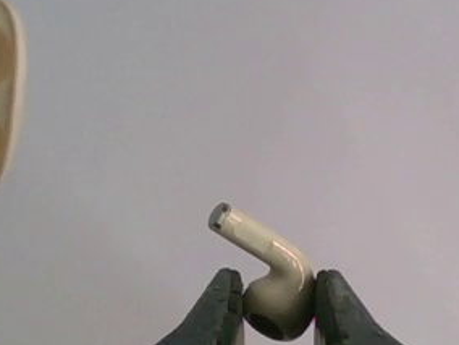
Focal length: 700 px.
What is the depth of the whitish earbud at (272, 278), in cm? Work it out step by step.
Real span ≈ 2.5 cm
Edge pixels: (248, 216), (295, 337)
Span in the image = √((295 − 248)² + (337 − 216)²) = 130 px
Distance from the camera = focal length × real span / span in the image = 700 × 2.5 / 130 = 13.5 cm
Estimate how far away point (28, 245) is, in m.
0.765
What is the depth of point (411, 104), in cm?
84.8
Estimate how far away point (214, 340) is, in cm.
10.0
